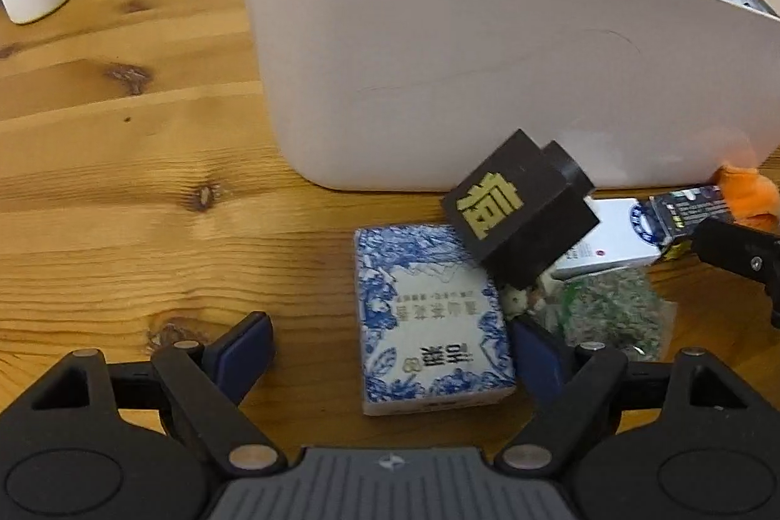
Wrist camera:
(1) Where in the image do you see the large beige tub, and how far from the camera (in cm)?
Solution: (453, 50), 12.5 centimetres
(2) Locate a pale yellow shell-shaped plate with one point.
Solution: The camera can't see the pale yellow shell-shaped plate from here.
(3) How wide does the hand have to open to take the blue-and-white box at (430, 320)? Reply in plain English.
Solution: To fit around the blue-and-white box at (430, 320), the fingers should spread 4.7 centimetres.
